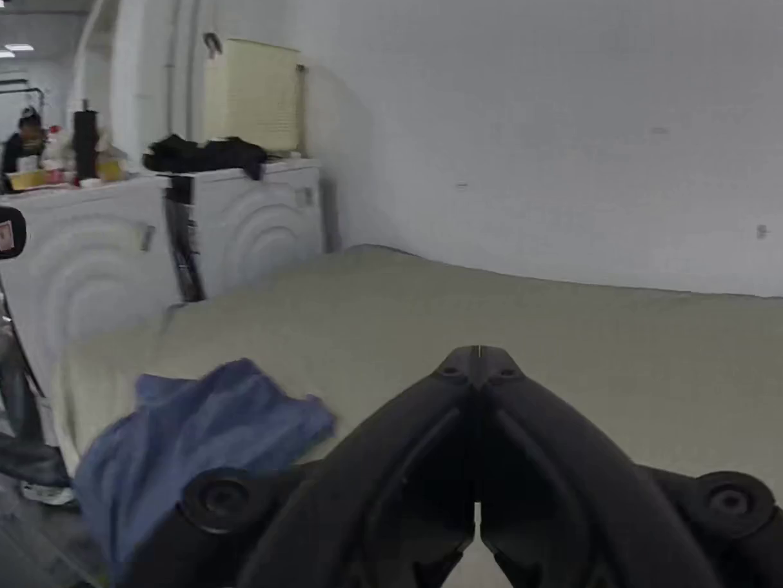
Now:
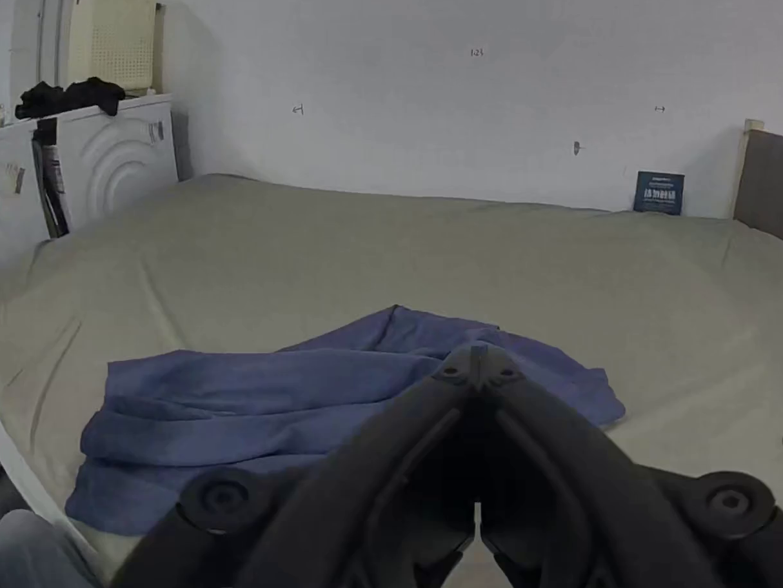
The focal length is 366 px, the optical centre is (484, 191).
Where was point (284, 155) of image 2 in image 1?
[446, 232]
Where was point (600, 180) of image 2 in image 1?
[782, 264]
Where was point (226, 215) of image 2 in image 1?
[394, 302]
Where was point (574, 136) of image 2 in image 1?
[756, 219]
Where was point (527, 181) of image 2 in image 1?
[710, 268]
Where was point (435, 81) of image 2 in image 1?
[617, 161]
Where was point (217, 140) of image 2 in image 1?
[369, 210]
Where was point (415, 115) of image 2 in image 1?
[595, 197]
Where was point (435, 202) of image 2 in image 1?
[620, 293]
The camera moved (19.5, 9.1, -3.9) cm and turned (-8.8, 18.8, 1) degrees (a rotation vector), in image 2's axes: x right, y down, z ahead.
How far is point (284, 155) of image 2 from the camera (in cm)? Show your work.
Match in image 1: (446, 232)
Lens distortion: too large to triangulate
Depth ≈ 122.7 cm
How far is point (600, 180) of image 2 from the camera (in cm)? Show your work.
Match in image 1: (782, 264)
Lens distortion: too large to triangulate
Depth ≈ 116.0 cm
